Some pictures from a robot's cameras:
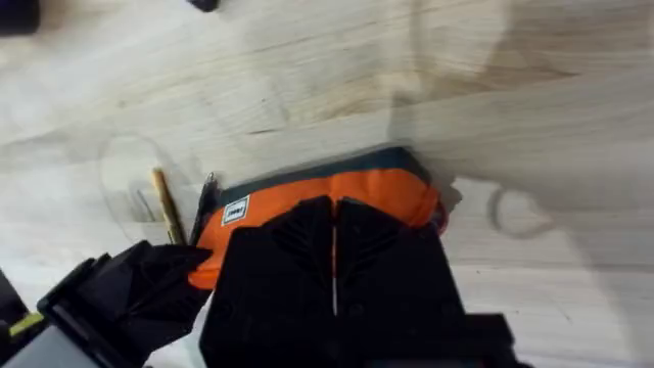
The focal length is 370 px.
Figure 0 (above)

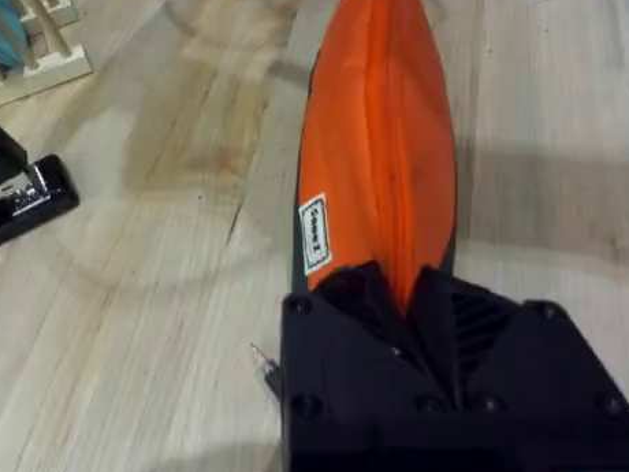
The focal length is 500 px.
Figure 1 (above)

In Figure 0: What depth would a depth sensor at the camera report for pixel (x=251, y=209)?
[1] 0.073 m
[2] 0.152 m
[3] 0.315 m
[3] 0.315 m
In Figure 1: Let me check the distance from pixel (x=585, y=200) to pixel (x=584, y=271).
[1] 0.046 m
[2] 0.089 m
[1] 0.046 m
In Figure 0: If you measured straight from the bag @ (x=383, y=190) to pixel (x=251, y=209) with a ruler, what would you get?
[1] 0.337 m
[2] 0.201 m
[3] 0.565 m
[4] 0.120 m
[4] 0.120 m
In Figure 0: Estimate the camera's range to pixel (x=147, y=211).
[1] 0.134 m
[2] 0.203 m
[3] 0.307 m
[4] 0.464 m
[4] 0.464 m
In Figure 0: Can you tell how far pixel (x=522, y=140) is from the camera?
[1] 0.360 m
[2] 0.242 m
[2] 0.242 m
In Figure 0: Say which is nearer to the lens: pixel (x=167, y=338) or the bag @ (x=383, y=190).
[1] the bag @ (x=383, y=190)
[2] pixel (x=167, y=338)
[1] the bag @ (x=383, y=190)
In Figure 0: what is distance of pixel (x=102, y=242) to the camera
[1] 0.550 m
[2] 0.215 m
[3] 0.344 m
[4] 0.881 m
[1] 0.550 m
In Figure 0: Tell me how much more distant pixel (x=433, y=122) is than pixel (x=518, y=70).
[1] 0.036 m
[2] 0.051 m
[1] 0.036 m
